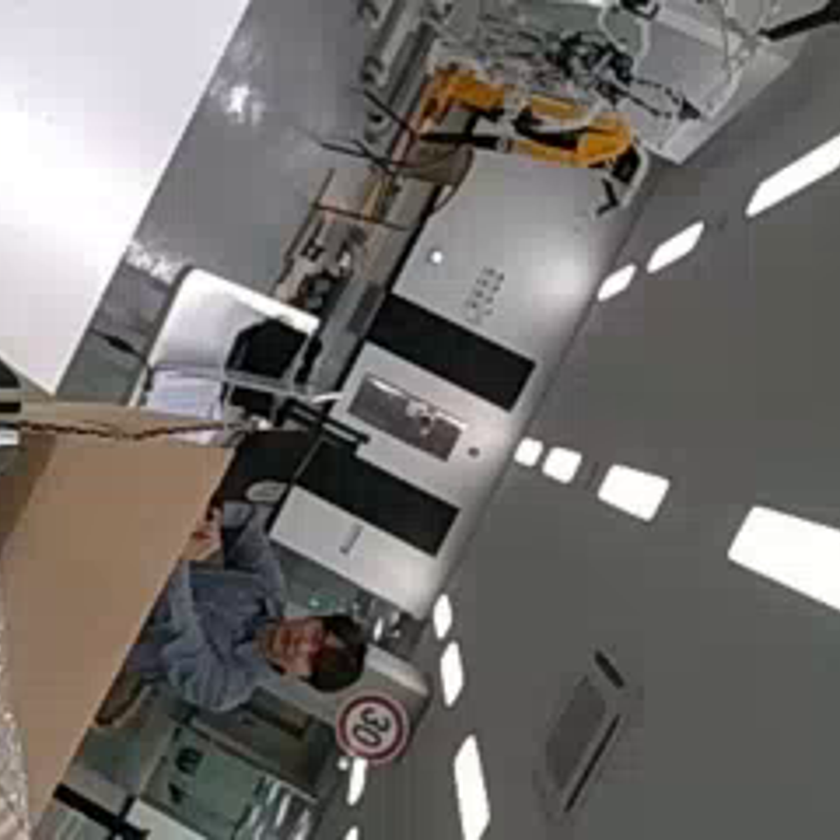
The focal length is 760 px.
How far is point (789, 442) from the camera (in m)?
3.566
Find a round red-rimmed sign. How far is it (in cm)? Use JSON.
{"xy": [369, 719], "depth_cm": 478.2}
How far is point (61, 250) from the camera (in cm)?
49.1
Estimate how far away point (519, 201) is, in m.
9.986
